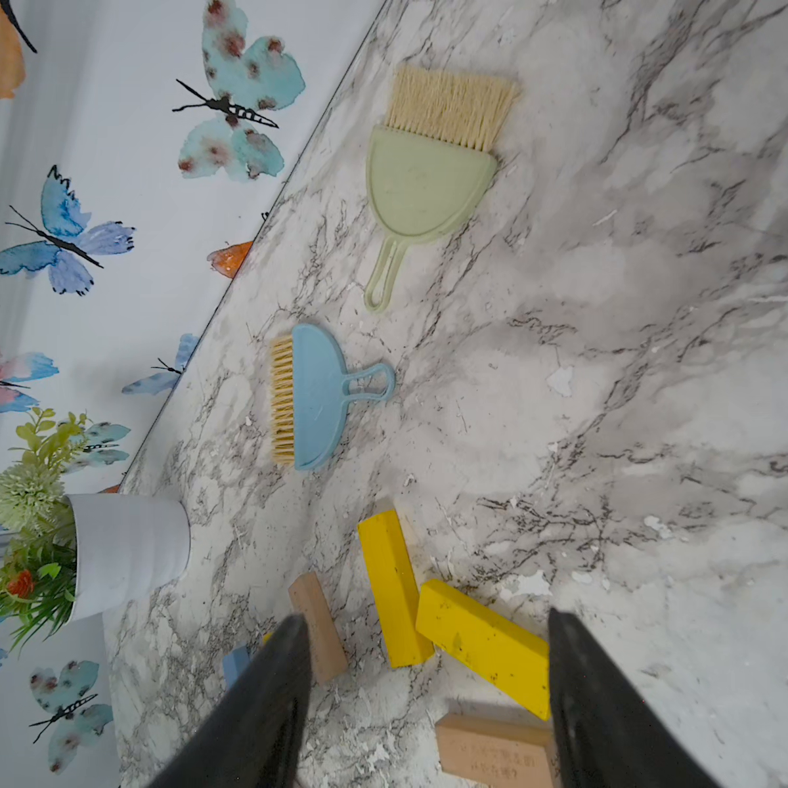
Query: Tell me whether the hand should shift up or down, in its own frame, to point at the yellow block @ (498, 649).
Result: down
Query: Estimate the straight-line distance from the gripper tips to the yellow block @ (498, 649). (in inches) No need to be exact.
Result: 7
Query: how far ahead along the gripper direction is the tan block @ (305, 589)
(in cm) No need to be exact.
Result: 19
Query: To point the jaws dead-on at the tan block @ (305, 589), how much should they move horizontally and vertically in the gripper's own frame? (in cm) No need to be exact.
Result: 9 to the left, then 21 down
